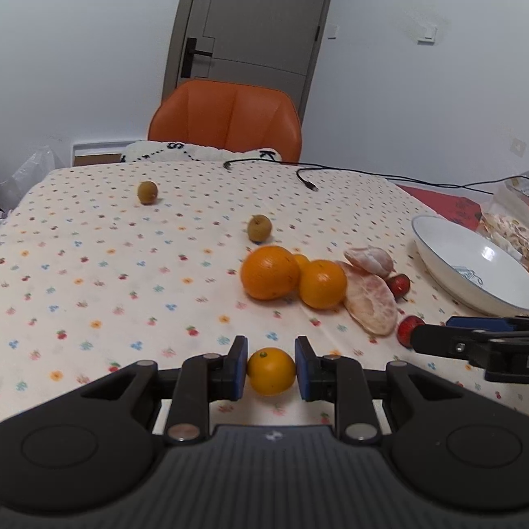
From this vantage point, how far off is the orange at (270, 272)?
0.215 m
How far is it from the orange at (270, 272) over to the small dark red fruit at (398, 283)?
0.122 m
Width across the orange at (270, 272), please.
0.043 m
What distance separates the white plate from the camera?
0.360 m
